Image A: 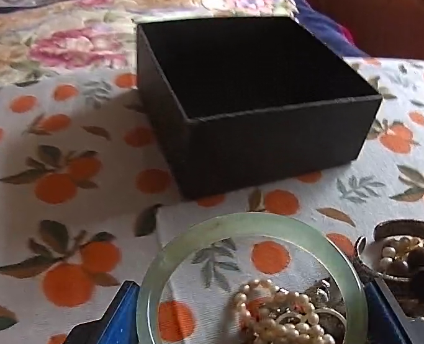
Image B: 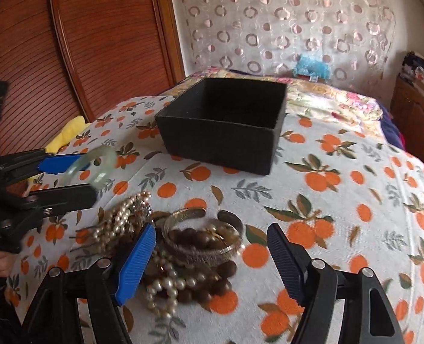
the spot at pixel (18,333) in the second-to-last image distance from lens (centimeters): 15.1
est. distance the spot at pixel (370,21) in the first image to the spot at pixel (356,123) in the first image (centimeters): 167.8
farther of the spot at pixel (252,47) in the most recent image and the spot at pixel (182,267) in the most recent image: spot at pixel (252,47) in the most recent image
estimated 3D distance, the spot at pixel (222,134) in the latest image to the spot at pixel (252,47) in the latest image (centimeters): 198.4
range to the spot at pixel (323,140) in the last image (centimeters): 21.4
